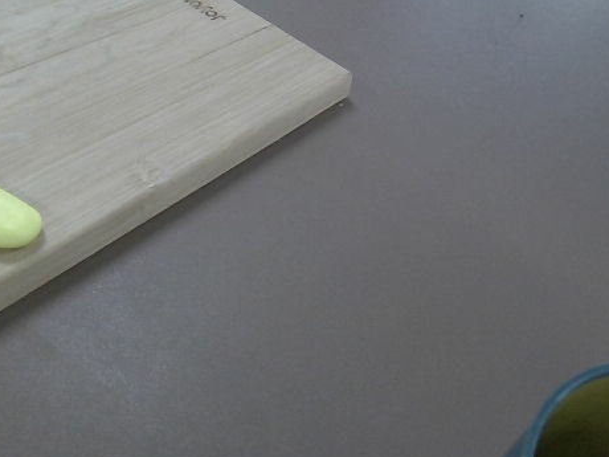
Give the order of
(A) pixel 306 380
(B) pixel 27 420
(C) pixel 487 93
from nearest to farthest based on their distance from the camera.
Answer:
(B) pixel 27 420 → (A) pixel 306 380 → (C) pixel 487 93

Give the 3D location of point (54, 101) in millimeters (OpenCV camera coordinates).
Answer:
(-120, -61, 308)

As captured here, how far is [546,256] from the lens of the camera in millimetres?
304

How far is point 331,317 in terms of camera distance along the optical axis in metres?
0.262

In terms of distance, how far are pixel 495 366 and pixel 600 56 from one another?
0.308m

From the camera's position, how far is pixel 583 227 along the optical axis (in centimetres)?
32.2

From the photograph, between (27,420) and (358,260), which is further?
(358,260)

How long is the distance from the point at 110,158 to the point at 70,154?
0.017m

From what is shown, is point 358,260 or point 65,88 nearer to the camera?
point 358,260

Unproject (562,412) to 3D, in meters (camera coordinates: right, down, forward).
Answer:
(0.068, 0.048, 0.156)

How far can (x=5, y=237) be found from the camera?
240mm

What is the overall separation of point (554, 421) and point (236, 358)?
0.126 meters

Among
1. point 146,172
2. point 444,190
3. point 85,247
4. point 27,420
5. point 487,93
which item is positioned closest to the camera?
point 27,420

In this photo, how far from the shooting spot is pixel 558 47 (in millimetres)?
454

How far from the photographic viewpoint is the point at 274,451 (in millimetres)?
219

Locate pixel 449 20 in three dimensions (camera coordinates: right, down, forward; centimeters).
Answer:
(10.7, -15.4, 45.7)

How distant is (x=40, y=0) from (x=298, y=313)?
24.6 centimetres

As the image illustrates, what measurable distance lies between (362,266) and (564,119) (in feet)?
0.646

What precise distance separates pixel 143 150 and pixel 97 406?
4.80 inches

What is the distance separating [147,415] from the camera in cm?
22.3

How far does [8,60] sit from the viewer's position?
325mm

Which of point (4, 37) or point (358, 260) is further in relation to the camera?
point (4, 37)

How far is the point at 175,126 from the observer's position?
308mm
